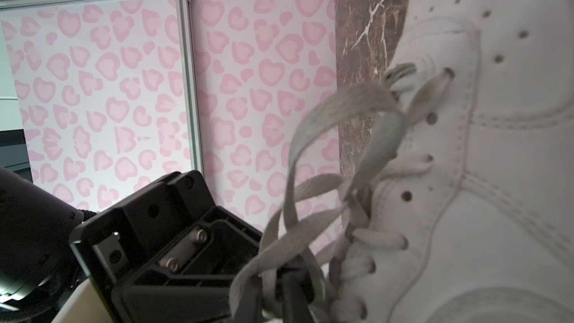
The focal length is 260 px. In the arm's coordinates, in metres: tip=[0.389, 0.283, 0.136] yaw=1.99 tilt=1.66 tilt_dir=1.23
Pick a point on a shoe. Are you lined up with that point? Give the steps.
Shoe: at (487, 258)
Going straight down, the gripper lands at: (345, 291)
Gap right in the image ≈ -0.025 m, ignoring height (the point only appears right of the landing spot because of the viewpoint)
Gap up in the image ≈ -0.012 m, ignoring height (the point only appears above the landing spot because of the viewpoint)
Image right, in the arm's axes = (cos(yaw), sin(yaw)) = (cos(1.99), sin(1.99)) = (-0.407, 0.913)
Image up, in the arm's axes = (-sin(yaw), cos(yaw)) = (-0.913, -0.407)
Move = gap right × image right + gap up × image up = -0.025 × (-0.407, 0.913) + (-0.012) × (-0.913, -0.407) = (0.021, -0.018) m
New position = tip + move = (0.389, 0.283) + (0.021, -0.018) = (0.410, 0.265) m
Distance to move = √(0.021² + (-0.018)²) = 0.028 m
Lined up (within 0.02 m)? 0.028 ≥ 0.02, so no
